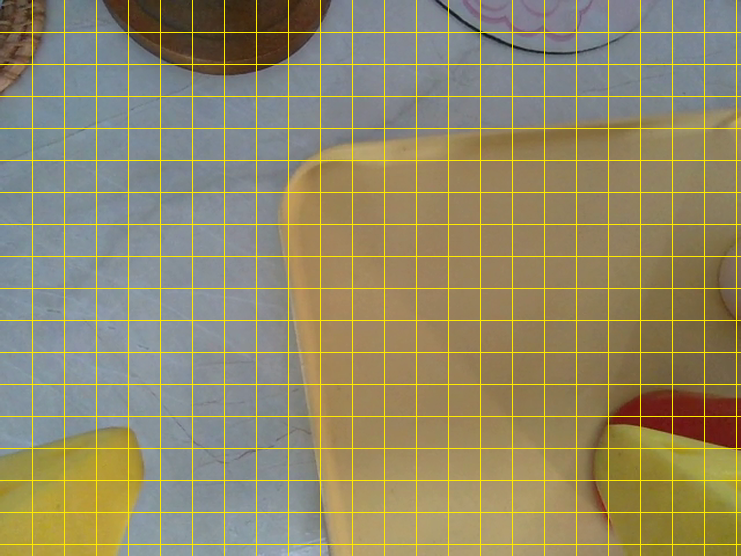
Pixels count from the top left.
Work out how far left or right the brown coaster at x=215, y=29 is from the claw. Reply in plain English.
6.8cm left.
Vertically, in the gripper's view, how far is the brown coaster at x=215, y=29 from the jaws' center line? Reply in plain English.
8.5cm up.
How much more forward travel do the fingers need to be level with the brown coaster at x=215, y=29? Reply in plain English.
16.5cm more.
